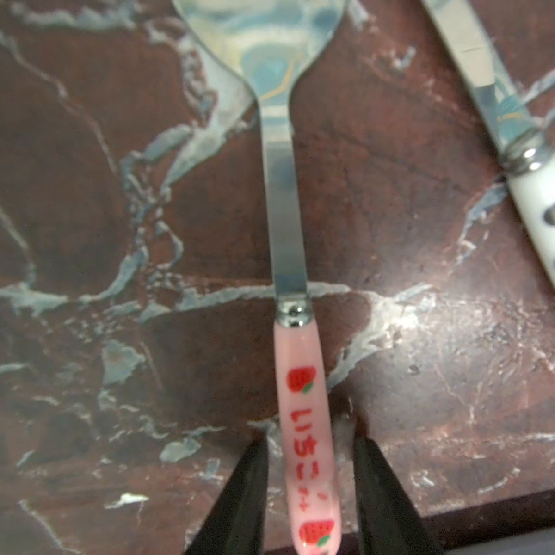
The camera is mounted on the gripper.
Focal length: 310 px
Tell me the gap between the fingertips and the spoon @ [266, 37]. The spoon @ [266, 37] is 10.0 centimeters away.
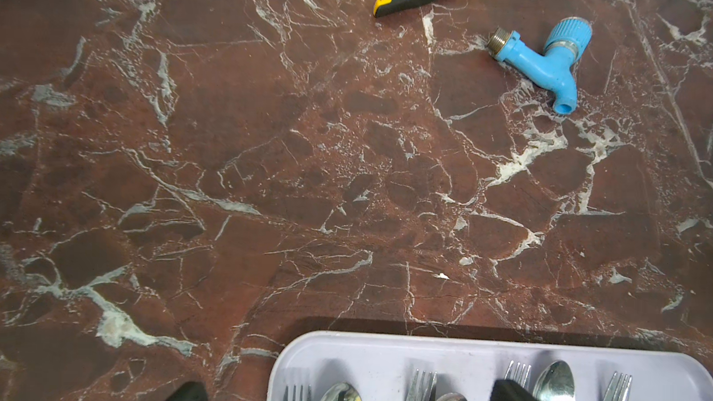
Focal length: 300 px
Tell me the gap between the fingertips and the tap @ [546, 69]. The tap @ [546, 69] is 35.2 centimeters away.
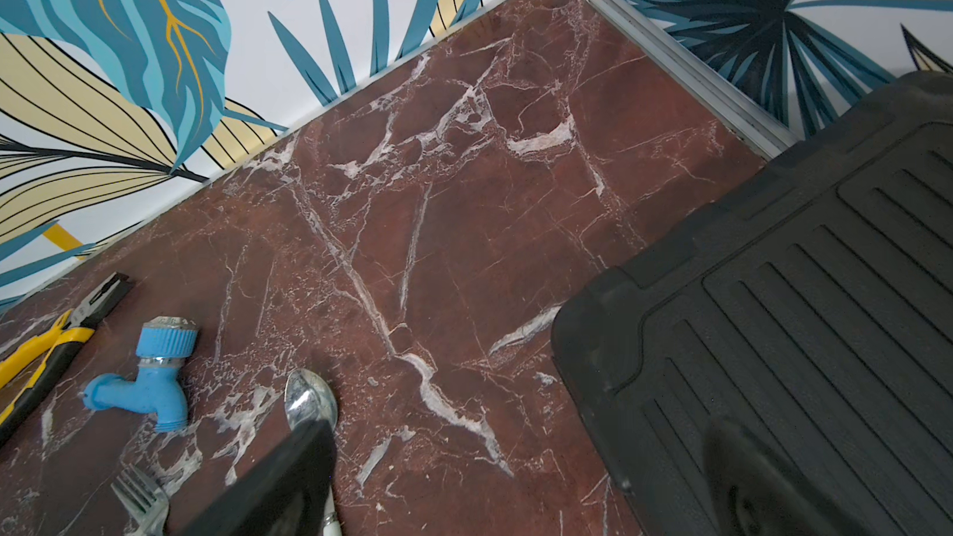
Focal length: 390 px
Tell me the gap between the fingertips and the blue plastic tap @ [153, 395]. The blue plastic tap @ [153, 395] is 37.8 centimeters away.
